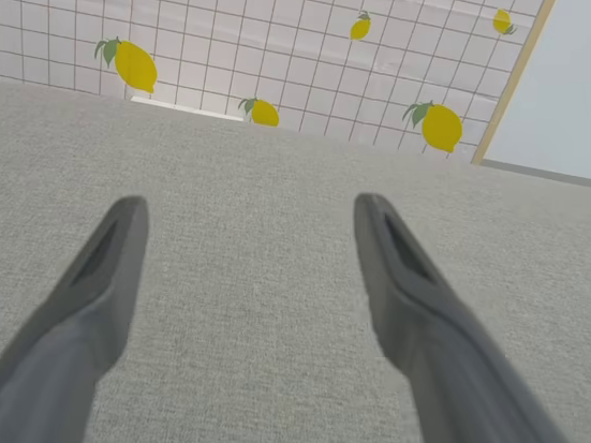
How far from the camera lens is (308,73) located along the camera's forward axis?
0.953 metres

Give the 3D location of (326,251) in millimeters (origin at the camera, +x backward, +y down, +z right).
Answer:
(-325, 17, 19)

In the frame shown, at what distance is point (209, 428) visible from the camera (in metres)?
0.221

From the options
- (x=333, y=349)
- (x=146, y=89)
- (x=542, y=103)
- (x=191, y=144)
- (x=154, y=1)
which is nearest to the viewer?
(x=333, y=349)

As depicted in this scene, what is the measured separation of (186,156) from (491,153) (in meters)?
1.007

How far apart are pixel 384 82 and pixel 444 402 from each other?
95.2cm

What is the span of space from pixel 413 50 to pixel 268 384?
0.821m

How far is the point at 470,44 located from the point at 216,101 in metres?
0.464

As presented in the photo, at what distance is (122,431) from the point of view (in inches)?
8.28

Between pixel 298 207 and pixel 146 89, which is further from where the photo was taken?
pixel 146 89

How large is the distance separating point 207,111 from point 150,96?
0.369 ft

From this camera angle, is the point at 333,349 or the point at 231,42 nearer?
the point at 333,349

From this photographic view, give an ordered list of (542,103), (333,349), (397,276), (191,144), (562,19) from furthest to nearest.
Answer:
(542,103) → (562,19) → (191,144) → (333,349) → (397,276)

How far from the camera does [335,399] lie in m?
0.246

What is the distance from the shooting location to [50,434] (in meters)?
0.067

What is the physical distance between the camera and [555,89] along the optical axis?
3.821 ft

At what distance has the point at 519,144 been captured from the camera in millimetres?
1240

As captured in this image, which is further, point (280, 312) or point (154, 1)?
point (154, 1)

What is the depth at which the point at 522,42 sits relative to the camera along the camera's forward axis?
36.72 inches

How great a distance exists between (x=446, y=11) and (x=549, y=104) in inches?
16.63

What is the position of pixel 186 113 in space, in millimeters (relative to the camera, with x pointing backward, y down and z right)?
(-470, -101, -99)

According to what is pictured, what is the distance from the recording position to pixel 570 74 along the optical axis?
3.759ft

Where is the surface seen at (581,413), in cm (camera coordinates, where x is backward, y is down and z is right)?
(-27.3, 9.1, 13.7)
